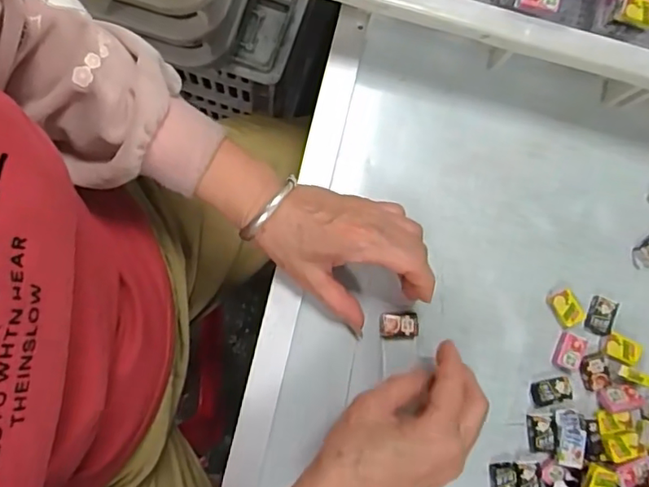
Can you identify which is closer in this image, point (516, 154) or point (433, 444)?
point (433, 444)

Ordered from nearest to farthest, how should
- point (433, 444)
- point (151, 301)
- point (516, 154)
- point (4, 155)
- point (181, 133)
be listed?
point (4, 155)
point (433, 444)
point (181, 133)
point (151, 301)
point (516, 154)

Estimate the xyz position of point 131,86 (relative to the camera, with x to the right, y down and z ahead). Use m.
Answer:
(-0.117, -0.095, 0.330)

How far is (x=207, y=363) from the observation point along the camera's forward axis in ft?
3.26

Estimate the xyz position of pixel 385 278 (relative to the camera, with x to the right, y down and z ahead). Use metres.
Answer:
(0.045, 0.026, 0.415)

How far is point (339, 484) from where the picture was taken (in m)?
0.31

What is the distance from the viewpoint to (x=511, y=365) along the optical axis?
0.42m

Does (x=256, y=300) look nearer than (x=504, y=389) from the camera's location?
No

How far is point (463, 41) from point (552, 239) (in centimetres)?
17.2

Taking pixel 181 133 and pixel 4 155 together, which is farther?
pixel 181 133

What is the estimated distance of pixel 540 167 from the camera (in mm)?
443

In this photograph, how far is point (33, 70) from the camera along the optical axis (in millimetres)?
312

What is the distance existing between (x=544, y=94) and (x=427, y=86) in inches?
3.75

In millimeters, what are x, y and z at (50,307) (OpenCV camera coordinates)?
(-125, 29, 246)

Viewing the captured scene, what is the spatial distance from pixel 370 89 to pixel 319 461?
277 millimetres

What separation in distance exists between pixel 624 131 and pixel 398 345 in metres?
0.25

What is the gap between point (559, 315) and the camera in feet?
1.38

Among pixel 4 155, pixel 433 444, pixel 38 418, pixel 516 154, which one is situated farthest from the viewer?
pixel 516 154

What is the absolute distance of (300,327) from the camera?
15.86 inches

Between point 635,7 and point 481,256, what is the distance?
0.20 meters

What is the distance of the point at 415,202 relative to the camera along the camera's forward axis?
1.394ft

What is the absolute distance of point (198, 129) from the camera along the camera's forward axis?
0.36 meters

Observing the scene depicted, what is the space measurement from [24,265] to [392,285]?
0.26 meters
